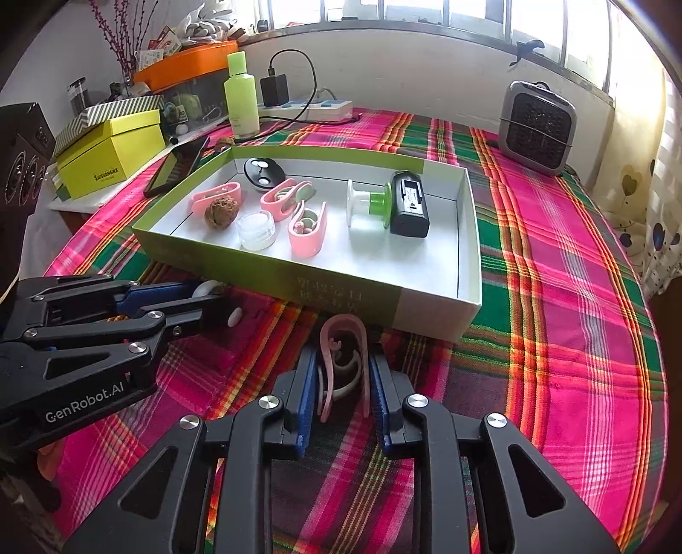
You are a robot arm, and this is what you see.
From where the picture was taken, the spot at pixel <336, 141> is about 31 centimetres away.
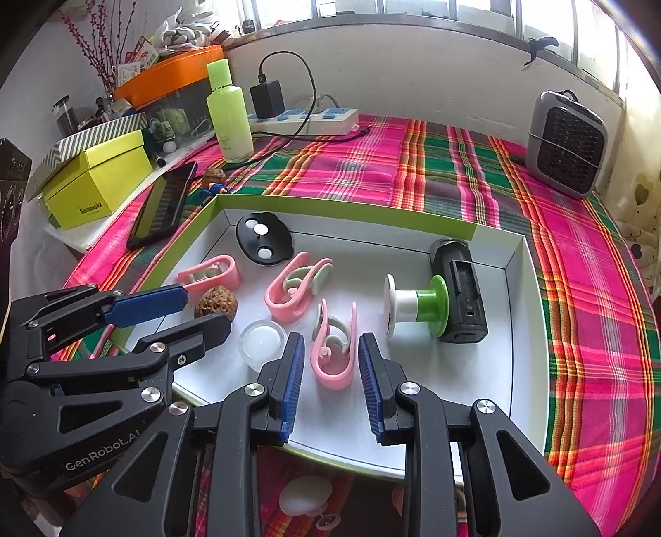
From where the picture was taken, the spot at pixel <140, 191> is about 34 centimetres away.
